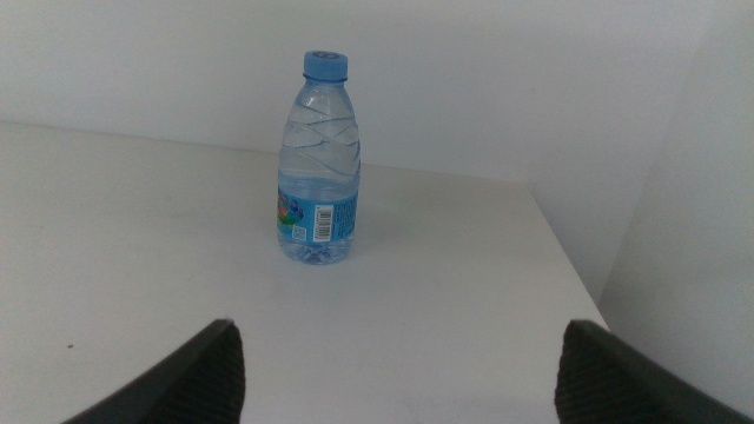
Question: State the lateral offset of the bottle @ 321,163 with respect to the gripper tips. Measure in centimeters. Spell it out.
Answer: Left: five centimetres.

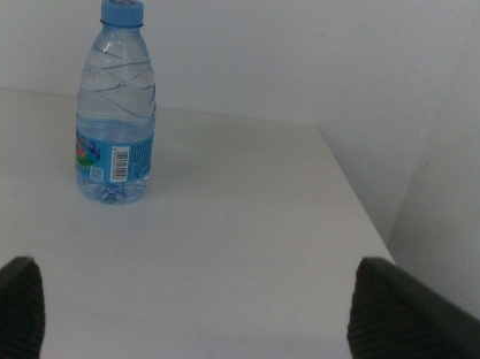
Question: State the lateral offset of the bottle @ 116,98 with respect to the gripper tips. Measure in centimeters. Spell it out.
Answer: Left: five centimetres.

